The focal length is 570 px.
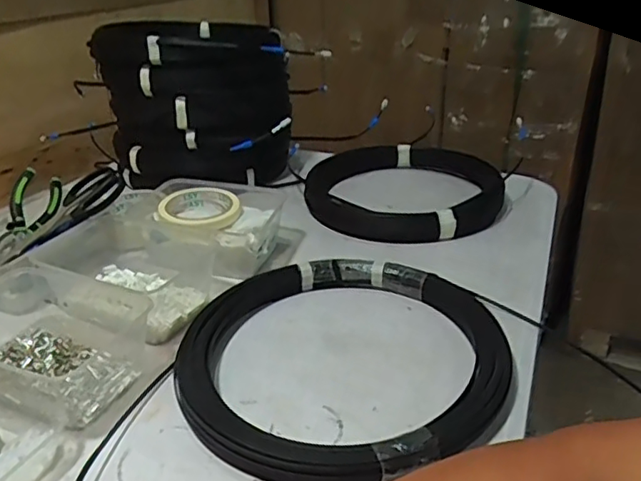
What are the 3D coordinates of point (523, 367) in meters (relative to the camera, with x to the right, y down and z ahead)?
(0.182, 0.114, 0.513)

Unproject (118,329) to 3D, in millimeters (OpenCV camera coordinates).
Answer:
(-207, 91, 585)

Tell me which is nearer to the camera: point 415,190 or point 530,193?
point 530,193

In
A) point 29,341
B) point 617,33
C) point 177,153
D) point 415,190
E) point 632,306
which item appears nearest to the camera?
point 29,341

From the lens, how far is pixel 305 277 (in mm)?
634

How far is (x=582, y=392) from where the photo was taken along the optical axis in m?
1.519

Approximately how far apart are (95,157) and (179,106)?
0.398 meters

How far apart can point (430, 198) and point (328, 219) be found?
0.270m

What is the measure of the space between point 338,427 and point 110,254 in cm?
39.7

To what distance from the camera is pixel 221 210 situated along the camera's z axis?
720 mm

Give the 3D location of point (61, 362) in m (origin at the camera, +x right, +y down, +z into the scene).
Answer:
(-0.242, 0.114, 0.533)

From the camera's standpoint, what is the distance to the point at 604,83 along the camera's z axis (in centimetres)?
126.9

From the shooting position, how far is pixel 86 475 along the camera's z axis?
43.3 cm

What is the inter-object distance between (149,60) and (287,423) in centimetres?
51.8

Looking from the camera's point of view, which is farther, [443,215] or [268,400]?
[443,215]

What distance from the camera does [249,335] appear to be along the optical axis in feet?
1.887

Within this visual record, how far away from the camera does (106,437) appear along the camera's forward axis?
0.467 m

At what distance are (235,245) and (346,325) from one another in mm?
156

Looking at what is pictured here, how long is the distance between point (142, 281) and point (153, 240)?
57 millimetres

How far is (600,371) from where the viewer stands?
1.523 meters

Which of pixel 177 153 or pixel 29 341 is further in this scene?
pixel 177 153

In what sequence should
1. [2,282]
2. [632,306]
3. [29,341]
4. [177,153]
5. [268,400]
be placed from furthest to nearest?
1. [632,306]
2. [177,153]
3. [2,282]
4. [29,341]
5. [268,400]

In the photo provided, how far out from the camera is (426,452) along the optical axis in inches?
15.97
